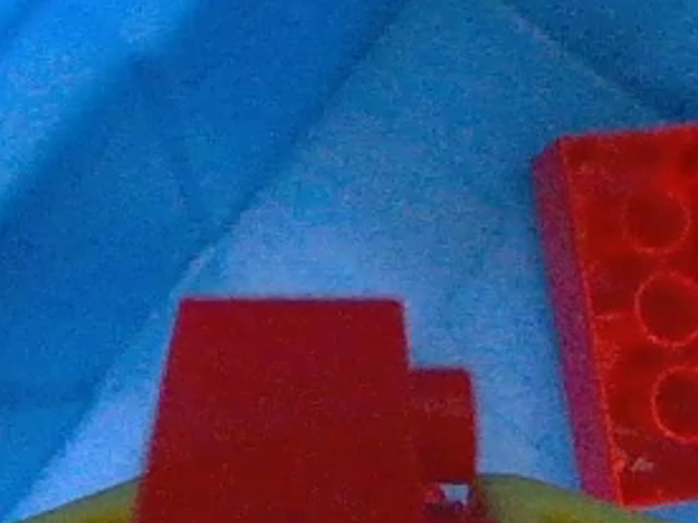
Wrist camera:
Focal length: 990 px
Q1. For the log: distance between point (193, 173) and point (6, 216) in inches? Round it. Tell me briefly.
A1. Around 2 inches, point to point.

Q2. Estimate the distance from the camera to point (246, 382). Answer in inches. Round it. Answer in a sentence.
A2. It's about 3 inches away.

Q3. Who is nearer to the camera, point (292, 208) or point (6, 216)? Answer in a sentence.
A3. That's point (6, 216).

Q4. Is the distance from the camera to point (193, 173) smaller than the distance from the camera to point (580, 413)?
A4. yep

Q5. Let me know the depth of point (436, 264). Answer in inches. Round it. Tell me briefly.
A5. About 8 inches.

Q6. Estimate depth: point (679, 387). Answer in inches. Round it. Answer in a sentence.
A6. It's 7 inches away.

